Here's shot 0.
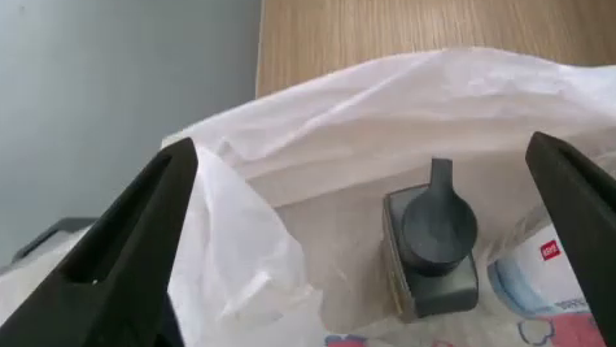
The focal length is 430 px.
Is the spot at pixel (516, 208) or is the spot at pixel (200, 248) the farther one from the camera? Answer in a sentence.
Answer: When the spot at pixel (516, 208) and the spot at pixel (200, 248) are compared by camera distance, the farther is the spot at pixel (516, 208).
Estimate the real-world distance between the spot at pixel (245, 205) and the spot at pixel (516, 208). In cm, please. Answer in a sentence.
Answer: The vector from the spot at pixel (245, 205) to the spot at pixel (516, 208) has a length of 18.1 cm.
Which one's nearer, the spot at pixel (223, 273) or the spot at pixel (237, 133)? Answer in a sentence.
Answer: Between the spot at pixel (223, 273) and the spot at pixel (237, 133), the one that comes first in depth is the spot at pixel (223, 273).
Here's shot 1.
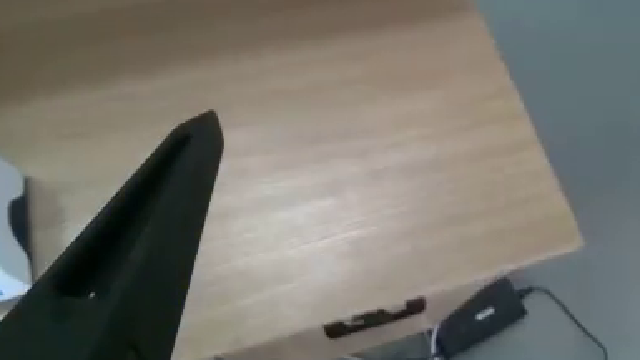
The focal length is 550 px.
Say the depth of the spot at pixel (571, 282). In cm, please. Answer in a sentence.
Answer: The distance from the camera to the spot at pixel (571, 282) is 127.1 cm.
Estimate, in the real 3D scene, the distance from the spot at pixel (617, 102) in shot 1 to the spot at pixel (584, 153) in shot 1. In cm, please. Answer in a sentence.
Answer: A string stretched from the spot at pixel (617, 102) in shot 1 to the spot at pixel (584, 153) in shot 1 would measure 22.1 cm.
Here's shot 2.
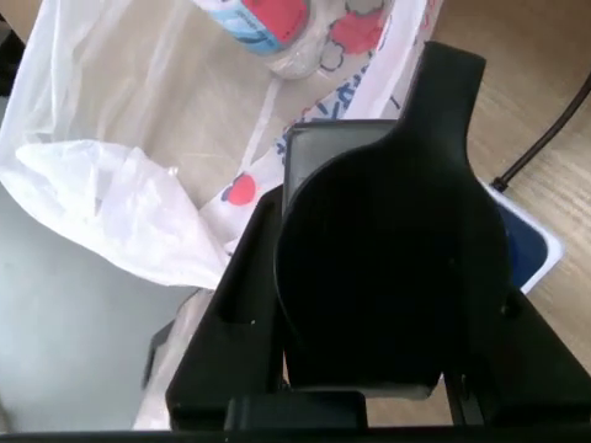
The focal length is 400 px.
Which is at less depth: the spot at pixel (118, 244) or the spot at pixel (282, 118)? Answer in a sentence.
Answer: Weighing the spot at pixel (118, 244) against the spot at pixel (282, 118) for camera distance, the nearer is the spot at pixel (118, 244).
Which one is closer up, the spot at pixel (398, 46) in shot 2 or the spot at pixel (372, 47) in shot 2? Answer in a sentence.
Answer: Measured from the camera, the closer of the spot at pixel (398, 46) in shot 2 and the spot at pixel (372, 47) in shot 2 is the spot at pixel (398, 46) in shot 2.
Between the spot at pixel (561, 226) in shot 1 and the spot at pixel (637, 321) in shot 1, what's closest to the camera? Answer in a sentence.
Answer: Of the spot at pixel (561, 226) in shot 1 and the spot at pixel (637, 321) in shot 1, nearest the camera position is the spot at pixel (561, 226) in shot 1.
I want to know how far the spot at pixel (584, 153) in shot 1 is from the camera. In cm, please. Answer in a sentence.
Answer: The distance from the camera to the spot at pixel (584, 153) in shot 1 is 140.4 cm.
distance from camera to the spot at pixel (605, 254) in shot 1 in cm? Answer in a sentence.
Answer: The distance between the camera and the spot at pixel (605, 254) in shot 1 comes out to 130.0 cm.
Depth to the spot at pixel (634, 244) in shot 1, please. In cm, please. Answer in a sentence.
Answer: The scene depth at the spot at pixel (634, 244) in shot 1 is 131.2 cm.
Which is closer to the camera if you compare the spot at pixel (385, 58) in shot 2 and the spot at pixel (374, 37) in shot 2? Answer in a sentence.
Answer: Between the spot at pixel (374, 37) in shot 2 and the spot at pixel (385, 58) in shot 2, the nearer to the camera turns out to be the spot at pixel (385, 58) in shot 2.
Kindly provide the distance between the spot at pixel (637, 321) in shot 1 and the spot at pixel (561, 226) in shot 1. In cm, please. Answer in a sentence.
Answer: The spot at pixel (637, 321) in shot 1 and the spot at pixel (561, 226) in shot 1 are 97.5 cm apart.
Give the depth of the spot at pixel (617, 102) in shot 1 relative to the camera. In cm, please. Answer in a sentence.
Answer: Measured from the camera, the spot at pixel (617, 102) in shot 1 is 147.2 cm away.
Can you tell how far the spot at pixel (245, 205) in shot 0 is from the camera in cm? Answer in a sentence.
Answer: The distance between the lens and the spot at pixel (245, 205) in shot 0 is 23.9 cm.
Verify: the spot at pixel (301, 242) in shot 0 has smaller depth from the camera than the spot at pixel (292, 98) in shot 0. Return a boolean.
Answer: False
